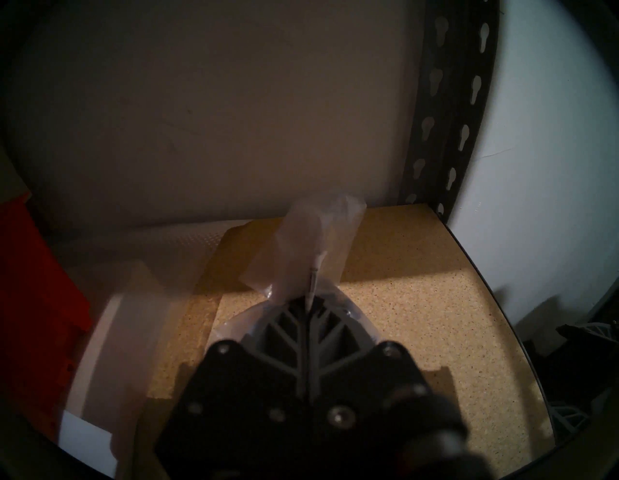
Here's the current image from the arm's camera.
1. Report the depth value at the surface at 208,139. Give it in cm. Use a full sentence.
From the lens, the surface at 208,139 is about 19.6 cm away.
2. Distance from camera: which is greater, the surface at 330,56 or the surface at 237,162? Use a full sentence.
Depth comparison of the surface at 330,56 and the surface at 237,162: the farther is the surface at 237,162.
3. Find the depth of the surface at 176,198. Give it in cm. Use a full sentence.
The surface at 176,198 appears at a camera distance of 23.5 cm.
